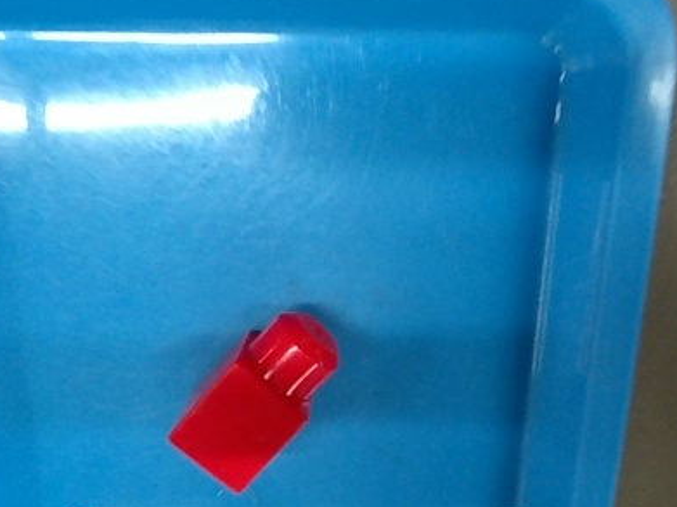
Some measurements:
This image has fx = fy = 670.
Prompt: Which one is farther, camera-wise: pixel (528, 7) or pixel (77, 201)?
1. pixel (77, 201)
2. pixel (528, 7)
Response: 1.

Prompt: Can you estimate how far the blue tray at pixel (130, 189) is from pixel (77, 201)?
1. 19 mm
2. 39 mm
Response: 1.

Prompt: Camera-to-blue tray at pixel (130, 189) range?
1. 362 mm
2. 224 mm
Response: 2.

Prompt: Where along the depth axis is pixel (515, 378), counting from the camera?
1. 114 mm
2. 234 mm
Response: 2.

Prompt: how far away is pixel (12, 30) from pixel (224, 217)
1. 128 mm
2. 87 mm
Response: 2.

